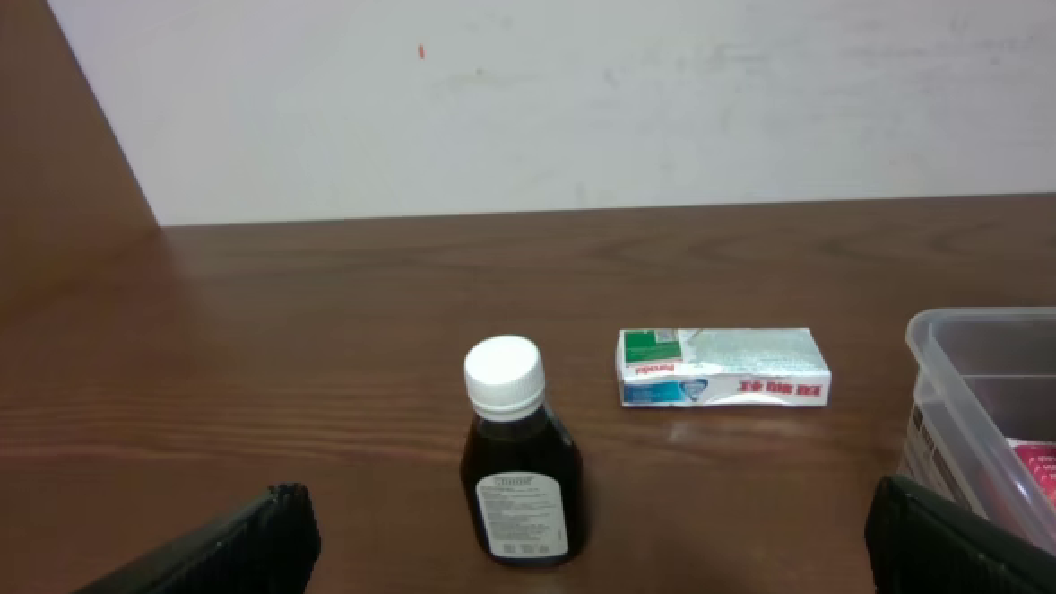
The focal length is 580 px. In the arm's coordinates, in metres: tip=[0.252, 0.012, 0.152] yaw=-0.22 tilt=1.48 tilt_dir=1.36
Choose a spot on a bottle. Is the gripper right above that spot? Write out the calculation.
Bottle: at (520, 471)
Going straight down, the gripper lands: below the image
Gap right in the image: about -0.028 m
Gap up in the image: about 0.099 m
Image right, in the arm's axes = (cos(yaw), sin(yaw)) = (cos(-0.22), sin(-0.22)) = (0.976, -0.218)
Image up, in the arm's axes = (-sin(yaw), cos(yaw)) = (0.218, 0.976)
Move = gap right * image right + gap up * image up = -0.028 * (0.976, -0.218) + 0.099 * (0.218, 0.976) = (-0.006, 0.103) m
Goal = tip + move = (0.252, 0.012) + (-0.006, 0.103) = (0.246, 0.115) m
Length of the move = sqrt((-0.006)^2 + 0.103^2) = 0.103 m
Lined up (within 0.02 m)? 0.103 >= 0.02, so no
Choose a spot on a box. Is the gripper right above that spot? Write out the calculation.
Box: at (1017, 363)
Going straight down, the gripper lands: below the image
Gap right in the image: about 0.191 m
Gap up in the image: about 0.142 m
Image right, in the arm's axes = (cos(yaw), sin(yaw)) = (cos(-0.22), sin(-0.22)) = (0.976, -0.218)
Image up, in the arm's axes = (-sin(yaw), cos(yaw)) = (0.218, 0.976)
Move = gap right * image right + gap up * image up = 0.191 * (0.976, -0.218) + 0.142 * (0.218, 0.976) = (0.217, 0.097) m
Goal = tip + move = (0.252, 0.012) + (0.217, 0.097) = (0.469, 0.109) m
Length of the move = sqrt(0.217^2 + 0.097^2) = 0.238 m
Lined up (within 0.02 m)? 0.238 >= 0.02, so no
